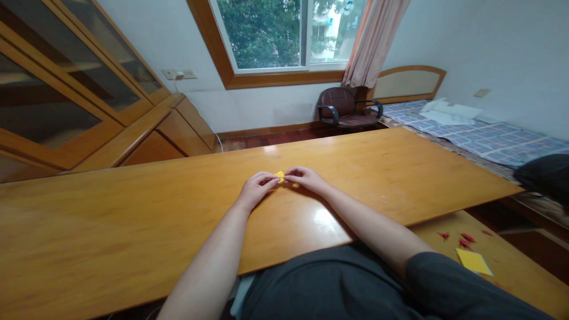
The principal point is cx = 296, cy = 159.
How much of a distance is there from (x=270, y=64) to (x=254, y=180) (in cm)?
571.7

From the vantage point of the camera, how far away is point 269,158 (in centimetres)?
53.7

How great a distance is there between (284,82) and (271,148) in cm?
134.1

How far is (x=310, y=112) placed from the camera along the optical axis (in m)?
1.856

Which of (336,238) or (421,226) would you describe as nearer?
(336,238)

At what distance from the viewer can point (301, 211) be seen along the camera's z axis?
37.4 centimetres

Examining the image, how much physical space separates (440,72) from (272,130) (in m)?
2.227

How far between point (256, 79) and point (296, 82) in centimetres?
41.5

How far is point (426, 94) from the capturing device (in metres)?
1.836

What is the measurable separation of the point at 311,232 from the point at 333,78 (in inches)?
74.67

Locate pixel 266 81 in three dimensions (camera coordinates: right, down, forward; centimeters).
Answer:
(-30.4, -106.3, 142.6)

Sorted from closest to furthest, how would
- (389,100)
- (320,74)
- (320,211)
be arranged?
(320,211) < (320,74) < (389,100)

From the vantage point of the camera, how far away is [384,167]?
1.655 ft

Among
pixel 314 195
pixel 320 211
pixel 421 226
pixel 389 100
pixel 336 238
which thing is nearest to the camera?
pixel 336 238

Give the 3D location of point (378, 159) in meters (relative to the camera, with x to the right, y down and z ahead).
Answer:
(0.323, -0.003, 0.541)

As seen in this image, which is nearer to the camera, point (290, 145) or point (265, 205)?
point (265, 205)

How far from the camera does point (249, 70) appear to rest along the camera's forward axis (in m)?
1.306

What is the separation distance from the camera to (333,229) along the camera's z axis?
13.43 inches

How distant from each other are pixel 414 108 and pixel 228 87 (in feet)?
6.980

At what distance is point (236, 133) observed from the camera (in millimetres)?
1880

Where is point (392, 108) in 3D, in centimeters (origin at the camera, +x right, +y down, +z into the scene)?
(113.2, -80.6, 163.2)

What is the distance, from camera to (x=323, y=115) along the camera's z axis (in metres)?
1.623

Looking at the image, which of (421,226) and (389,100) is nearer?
(421,226)
